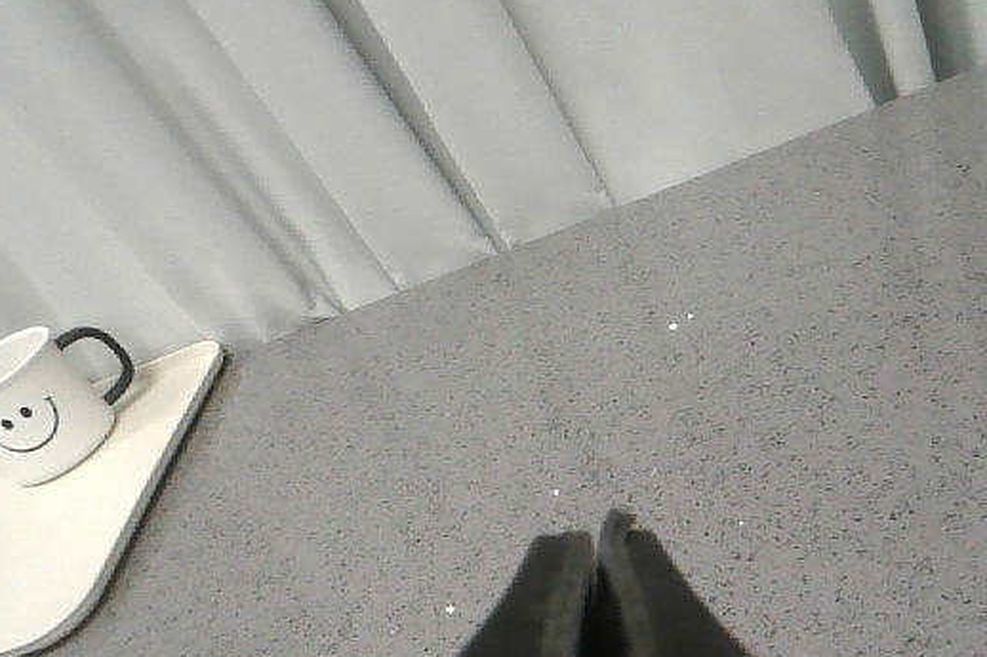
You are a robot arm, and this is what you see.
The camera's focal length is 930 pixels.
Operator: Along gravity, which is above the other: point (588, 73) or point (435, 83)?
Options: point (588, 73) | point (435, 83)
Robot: point (435, 83)
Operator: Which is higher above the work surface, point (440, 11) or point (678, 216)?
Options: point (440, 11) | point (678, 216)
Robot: point (440, 11)
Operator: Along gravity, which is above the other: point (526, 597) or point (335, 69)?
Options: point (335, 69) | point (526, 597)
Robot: point (526, 597)
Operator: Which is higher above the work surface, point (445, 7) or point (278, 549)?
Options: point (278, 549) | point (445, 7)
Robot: point (445, 7)
